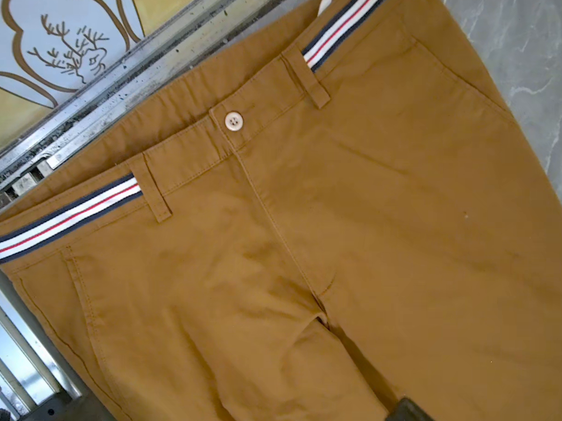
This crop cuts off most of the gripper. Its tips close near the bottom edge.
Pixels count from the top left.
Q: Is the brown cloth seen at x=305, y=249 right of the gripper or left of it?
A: Right, no doubt.
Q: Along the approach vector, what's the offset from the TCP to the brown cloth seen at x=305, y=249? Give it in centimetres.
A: Around 19.0 cm to go.
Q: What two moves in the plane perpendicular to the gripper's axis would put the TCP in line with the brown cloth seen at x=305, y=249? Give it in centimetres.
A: It's 6.3 cm right and 4.8 cm down.
